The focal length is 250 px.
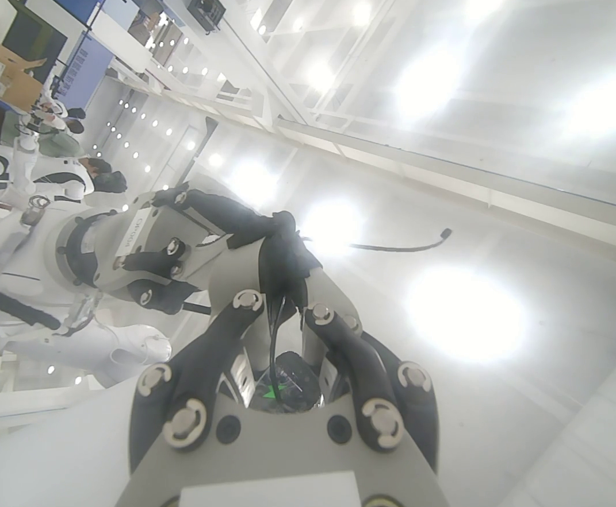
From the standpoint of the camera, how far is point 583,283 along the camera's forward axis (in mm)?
3757

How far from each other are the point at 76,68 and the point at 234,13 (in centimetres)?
354.0

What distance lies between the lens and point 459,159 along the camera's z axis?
4.103m

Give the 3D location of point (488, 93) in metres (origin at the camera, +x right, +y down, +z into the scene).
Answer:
(2.620, -2.360, 3.899)

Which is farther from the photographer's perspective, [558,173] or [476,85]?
[476,85]

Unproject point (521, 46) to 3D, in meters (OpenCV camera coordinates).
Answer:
(2.942, -2.888, 3.705)

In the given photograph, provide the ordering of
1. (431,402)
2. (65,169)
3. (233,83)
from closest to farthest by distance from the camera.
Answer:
(431,402), (65,169), (233,83)

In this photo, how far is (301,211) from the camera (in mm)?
5716

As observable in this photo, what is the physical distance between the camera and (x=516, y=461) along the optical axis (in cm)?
382.4

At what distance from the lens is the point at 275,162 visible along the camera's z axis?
20.677ft

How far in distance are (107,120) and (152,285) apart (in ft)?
33.141

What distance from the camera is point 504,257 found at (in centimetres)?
413.2

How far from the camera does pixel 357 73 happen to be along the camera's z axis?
200.43 inches

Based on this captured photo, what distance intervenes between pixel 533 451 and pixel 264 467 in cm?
546.8

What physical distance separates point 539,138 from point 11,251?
16.490 feet

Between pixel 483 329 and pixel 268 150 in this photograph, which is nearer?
pixel 483 329

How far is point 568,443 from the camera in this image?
368.3 centimetres
